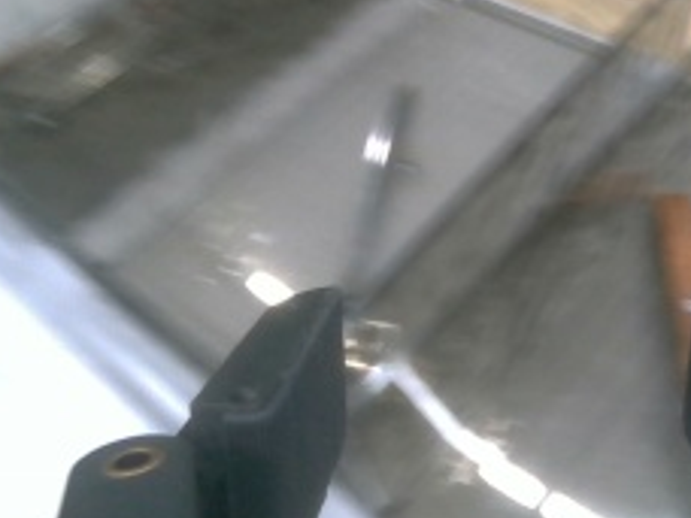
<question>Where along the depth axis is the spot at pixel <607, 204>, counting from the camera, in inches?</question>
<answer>The camera is 10.7 in from the spot at pixel <607, 204>.</answer>
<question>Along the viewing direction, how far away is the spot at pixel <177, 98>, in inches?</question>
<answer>Somewhere near 14.5 in.</answer>
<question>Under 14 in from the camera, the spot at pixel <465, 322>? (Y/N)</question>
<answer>Y.</answer>
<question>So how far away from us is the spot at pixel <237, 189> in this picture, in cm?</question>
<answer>Close to 32.1 cm.</answer>
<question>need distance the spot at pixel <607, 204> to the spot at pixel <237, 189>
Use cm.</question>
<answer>I'd say 16.9 cm.</answer>
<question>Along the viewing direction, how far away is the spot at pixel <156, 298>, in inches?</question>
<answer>I'd say 11.5 in.</answer>
